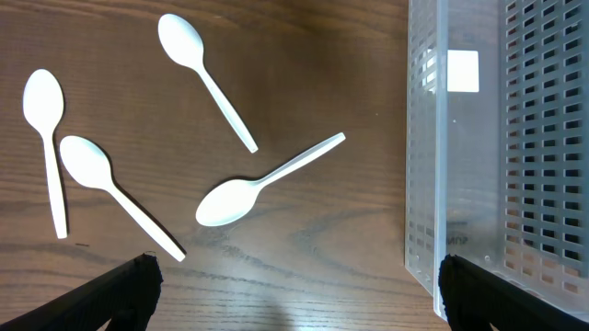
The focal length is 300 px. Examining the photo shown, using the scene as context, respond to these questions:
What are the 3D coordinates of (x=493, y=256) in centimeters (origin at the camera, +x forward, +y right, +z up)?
(31.9, 21.1, -9.8)

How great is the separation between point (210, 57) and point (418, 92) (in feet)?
0.691

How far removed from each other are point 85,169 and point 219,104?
0.486ft

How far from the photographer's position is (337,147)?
0.312 m

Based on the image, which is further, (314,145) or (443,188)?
(314,145)

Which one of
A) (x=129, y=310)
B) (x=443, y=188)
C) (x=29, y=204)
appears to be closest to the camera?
(x=129, y=310)

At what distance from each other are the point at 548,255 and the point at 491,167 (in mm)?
97

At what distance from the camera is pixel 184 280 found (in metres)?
0.299

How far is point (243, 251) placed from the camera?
303 millimetres

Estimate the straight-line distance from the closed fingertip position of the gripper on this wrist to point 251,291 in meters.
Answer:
0.232

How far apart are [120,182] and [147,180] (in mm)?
27

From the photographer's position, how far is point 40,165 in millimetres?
293

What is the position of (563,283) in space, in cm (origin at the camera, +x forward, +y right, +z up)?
(25.0, 22.5, -9.9)

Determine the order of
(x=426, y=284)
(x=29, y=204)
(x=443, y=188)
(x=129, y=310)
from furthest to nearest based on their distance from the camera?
1. (x=29, y=204)
2. (x=426, y=284)
3. (x=443, y=188)
4. (x=129, y=310)

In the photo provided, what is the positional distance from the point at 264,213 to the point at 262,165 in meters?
0.050

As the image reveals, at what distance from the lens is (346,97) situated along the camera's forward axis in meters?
0.314

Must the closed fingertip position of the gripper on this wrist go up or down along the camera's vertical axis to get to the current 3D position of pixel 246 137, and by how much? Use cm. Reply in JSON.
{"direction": "up", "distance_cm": 6.3}

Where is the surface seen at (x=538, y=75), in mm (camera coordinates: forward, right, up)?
(279, 228, 85)

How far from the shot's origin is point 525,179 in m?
0.294

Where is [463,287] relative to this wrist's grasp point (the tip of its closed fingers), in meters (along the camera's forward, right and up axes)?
(-0.013, 0.047, 0.000)

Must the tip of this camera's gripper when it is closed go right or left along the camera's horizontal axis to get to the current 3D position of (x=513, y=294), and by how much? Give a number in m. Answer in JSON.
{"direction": "right", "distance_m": 0.050}

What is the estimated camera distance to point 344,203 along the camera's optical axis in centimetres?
31.1

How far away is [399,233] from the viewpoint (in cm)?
31.4

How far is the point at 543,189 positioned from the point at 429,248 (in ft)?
0.415

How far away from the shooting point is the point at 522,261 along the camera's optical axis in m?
0.293

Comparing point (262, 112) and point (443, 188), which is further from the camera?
point (262, 112)

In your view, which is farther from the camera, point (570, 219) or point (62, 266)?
point (62, 266)
